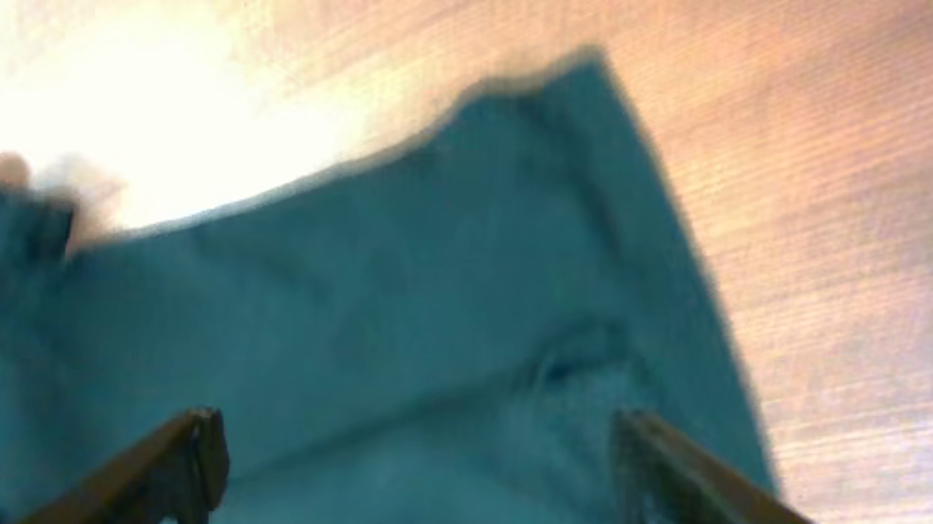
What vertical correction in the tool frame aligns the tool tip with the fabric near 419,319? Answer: 9.4 cm down
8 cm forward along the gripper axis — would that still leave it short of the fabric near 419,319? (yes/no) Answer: Yes
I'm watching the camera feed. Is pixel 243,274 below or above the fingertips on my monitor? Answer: Above
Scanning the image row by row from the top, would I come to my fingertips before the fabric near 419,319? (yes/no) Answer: No
